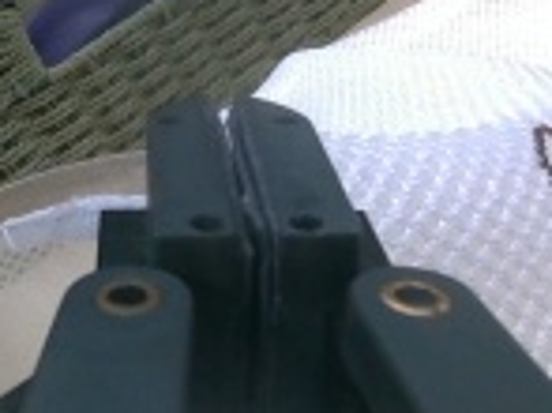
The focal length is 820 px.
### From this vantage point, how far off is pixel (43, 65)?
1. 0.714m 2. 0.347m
2

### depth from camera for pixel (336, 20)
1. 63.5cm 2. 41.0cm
2

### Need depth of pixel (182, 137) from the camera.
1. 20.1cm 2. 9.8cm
2

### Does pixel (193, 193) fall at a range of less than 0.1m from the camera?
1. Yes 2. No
1

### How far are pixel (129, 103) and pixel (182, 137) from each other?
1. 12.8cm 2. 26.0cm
2

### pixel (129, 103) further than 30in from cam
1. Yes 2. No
2

